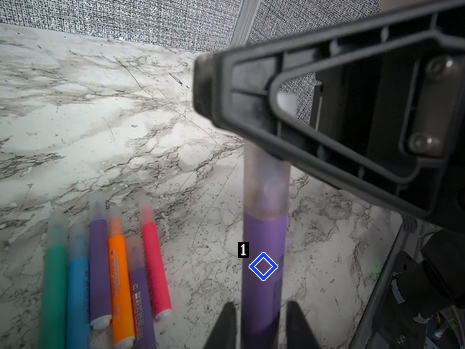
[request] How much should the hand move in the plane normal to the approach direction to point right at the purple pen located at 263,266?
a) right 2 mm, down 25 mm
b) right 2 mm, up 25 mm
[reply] b) right 2 mm, up 25 mm
